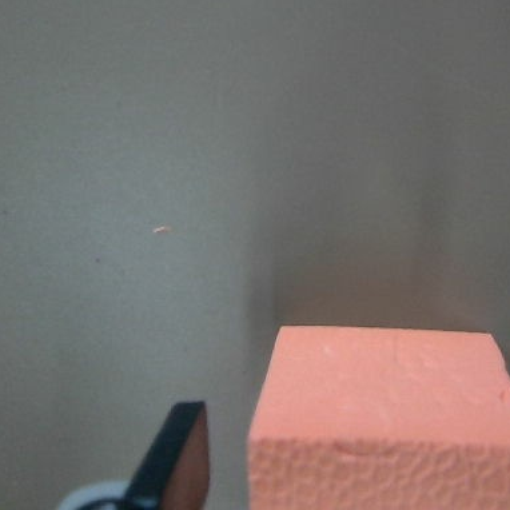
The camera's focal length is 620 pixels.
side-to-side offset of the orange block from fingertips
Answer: 0.4 cm to the left
